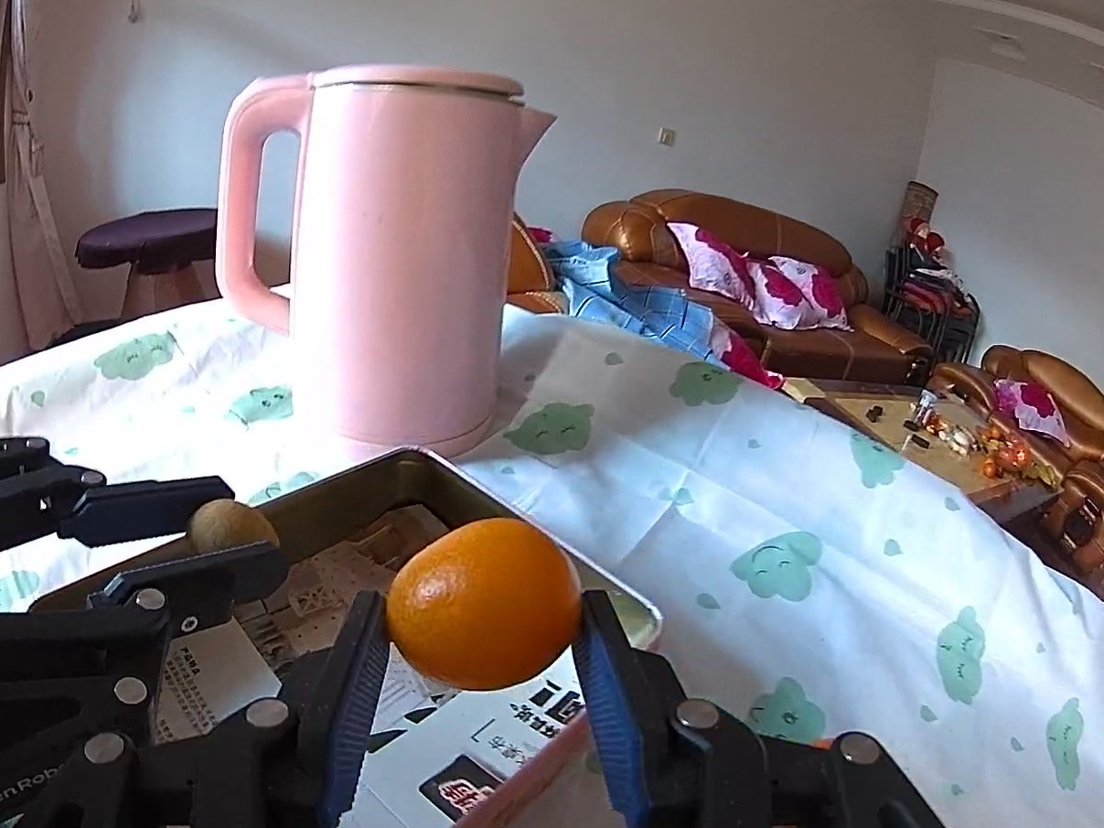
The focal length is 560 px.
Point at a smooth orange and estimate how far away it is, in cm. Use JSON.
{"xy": [485, 605], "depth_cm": 10.0}
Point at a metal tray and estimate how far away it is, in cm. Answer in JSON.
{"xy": [640, 609], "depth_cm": 20.2}
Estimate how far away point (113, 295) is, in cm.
188.6
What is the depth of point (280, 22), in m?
1.62
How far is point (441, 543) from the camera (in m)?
0.11
